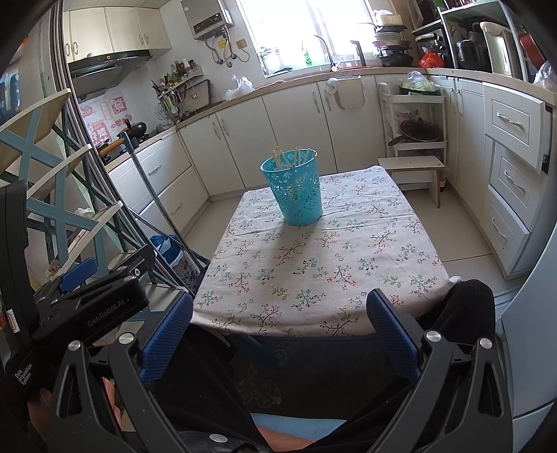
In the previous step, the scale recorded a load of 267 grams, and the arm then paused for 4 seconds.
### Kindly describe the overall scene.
Light-coloured cabinets and a countertop run around the room beneath a bright window, with a range hood on the left and cookware on the right. In the middle, a table with a patterned covering holds a blue container with thin sticks in it. Dark gripper parts and dark fabric are visible in the foreground.

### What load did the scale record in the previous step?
The scale recorded a load of 267 grams.

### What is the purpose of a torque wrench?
A torque wrench is used to tighten a fastener to a specified torque.

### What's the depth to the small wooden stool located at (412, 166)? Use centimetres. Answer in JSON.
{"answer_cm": 94}

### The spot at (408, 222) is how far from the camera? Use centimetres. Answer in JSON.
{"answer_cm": 42}

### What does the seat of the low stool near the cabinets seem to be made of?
It appears to be wood.

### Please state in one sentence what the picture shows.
The picture shows a wide-angle view of a kitchen, with a black two-jawed gripper in the foreground and a cloth-covered table before it.

